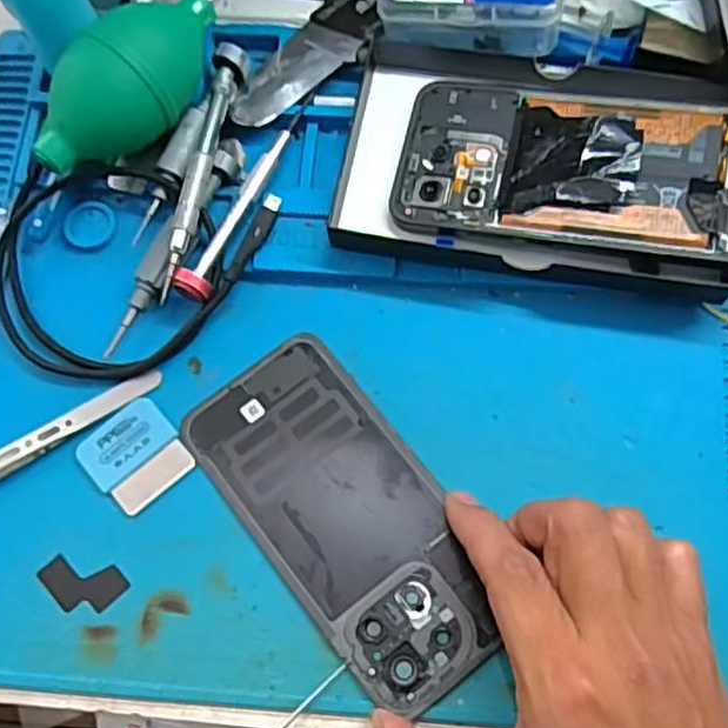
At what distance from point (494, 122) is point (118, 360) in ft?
0.659

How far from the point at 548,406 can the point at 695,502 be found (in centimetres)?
7.3

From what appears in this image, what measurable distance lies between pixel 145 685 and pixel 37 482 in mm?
99

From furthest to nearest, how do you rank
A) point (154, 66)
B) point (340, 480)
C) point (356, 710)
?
point (154, 66)
point (340, 480)
point (356, 710)

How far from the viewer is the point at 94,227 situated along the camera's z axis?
1.191 feet

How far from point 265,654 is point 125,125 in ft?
0.784

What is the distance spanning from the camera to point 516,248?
0.326 metres

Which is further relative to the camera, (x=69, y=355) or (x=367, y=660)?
(x=69, y=355)

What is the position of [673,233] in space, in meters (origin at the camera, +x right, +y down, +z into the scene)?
(0.130, -0.055, 0.309)

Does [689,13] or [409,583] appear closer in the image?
[409,583]

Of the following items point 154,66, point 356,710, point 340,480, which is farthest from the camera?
point 154,66

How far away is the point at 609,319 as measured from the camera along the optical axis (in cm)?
32.8

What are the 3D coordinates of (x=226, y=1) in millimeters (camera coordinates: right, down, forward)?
(-71, -188, 407)

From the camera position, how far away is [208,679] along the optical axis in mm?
293

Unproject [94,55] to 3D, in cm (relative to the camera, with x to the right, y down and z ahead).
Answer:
(-11.5, -13.1, 33.5)

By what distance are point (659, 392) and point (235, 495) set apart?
18.9 cm

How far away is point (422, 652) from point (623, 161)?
0.221 meters

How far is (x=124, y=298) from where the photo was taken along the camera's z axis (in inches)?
13.57

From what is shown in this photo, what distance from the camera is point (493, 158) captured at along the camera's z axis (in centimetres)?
33.7

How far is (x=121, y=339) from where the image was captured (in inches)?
13.27

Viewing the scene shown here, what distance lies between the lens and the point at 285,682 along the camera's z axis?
0.950 ft

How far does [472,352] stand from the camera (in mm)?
331
